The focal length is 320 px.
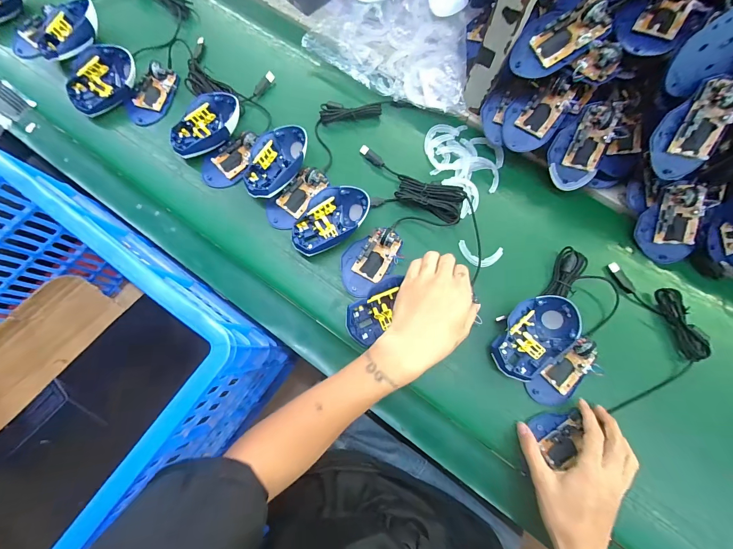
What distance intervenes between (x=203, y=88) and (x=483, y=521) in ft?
2.56

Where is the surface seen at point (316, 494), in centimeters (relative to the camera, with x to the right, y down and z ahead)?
(-6.4, 28.2, 40.3)

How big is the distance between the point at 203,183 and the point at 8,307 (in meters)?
0.42

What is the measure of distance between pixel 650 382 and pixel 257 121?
69.9cm

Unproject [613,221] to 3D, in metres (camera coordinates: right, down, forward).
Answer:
(0.367, -0.079, 0.468)

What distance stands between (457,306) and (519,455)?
0.760 feet

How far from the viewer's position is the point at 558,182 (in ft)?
1.51

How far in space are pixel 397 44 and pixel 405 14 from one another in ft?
0.16

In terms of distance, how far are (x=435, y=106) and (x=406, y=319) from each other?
355mm

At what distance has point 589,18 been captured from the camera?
36.3cm

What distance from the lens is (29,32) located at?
0.54m

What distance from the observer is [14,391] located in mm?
590

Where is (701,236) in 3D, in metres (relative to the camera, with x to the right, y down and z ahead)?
(0.449, -0.051, 0.423)

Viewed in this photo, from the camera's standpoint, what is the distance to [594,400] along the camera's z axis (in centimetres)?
51.5

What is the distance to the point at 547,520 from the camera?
1.123ft

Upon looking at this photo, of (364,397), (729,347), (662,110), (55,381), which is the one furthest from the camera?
(55,381)

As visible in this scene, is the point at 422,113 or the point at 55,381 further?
the point at 55,381

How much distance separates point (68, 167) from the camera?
0.49 m

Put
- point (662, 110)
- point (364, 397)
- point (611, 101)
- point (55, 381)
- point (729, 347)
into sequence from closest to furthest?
point (364, 397)
point (662, 110)
point (611, 101)
point (729, 347)
point (55, 381)

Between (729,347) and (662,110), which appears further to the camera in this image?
(729,347)

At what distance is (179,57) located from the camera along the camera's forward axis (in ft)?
1.71

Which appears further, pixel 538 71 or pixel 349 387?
pixel 538 71

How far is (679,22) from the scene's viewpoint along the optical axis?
35.7 centimetres
